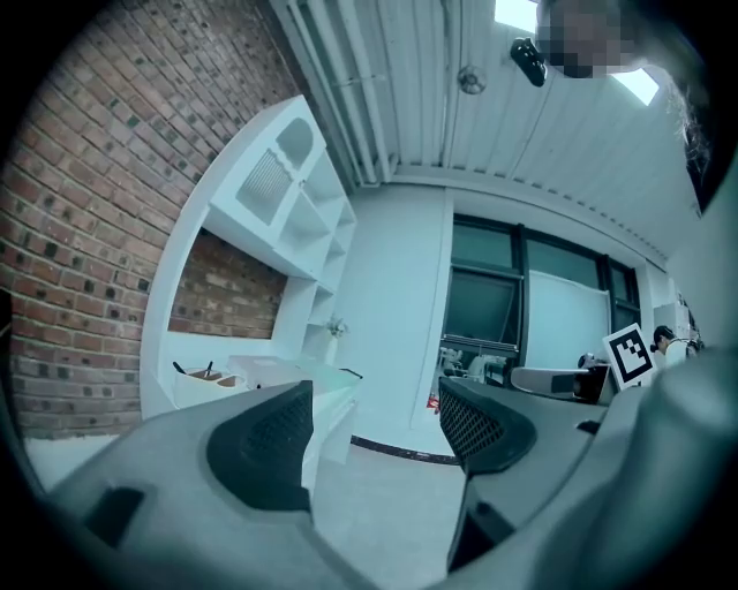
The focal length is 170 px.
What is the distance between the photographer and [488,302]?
166.4 centimetres

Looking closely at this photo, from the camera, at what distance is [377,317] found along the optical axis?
1475 millimetres

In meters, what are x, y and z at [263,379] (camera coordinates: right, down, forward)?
(-0.347, 0.264, 0.461)

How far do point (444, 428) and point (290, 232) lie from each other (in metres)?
1.198

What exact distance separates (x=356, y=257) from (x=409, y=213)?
721 millimetres

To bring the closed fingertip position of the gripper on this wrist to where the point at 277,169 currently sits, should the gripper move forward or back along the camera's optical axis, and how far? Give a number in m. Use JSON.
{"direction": "forward", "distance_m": 0.424}

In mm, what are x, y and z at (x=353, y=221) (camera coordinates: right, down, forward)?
(-179, -625, 1405)

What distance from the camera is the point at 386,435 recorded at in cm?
122.8

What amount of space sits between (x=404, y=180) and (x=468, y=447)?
211.9 cm

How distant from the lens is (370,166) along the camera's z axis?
1435 millimetres

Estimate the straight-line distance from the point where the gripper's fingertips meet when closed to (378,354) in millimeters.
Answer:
1361

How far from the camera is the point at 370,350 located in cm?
141.4

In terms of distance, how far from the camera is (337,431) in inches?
32.45

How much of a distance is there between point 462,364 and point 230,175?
2.103 m

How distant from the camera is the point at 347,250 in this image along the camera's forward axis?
4.432ft

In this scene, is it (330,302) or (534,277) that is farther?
(534,277)

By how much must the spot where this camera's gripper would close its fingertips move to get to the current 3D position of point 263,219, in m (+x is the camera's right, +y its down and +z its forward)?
(-0.410, -0.330, 0.431)

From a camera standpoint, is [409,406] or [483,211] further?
[483,211]

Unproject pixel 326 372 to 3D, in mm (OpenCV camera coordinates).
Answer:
(-237, 386, 811)

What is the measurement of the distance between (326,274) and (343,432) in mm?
1083

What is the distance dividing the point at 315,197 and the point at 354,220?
38.7 centimetres

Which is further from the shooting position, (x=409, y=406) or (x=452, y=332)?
(x=452, y=332)

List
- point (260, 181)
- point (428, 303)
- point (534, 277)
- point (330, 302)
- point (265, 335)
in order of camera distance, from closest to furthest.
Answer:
point (260, 181) < point (265, 335) < point (330, 302) < point (428, 303) < point (534, 277)

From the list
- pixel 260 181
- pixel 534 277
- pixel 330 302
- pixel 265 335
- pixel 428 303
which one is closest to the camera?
pixel 260 181

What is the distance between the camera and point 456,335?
160.3cm

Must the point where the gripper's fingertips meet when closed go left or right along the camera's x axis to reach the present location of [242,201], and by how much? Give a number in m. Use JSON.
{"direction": "left", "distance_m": 0.435}

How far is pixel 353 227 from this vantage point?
4.635ft
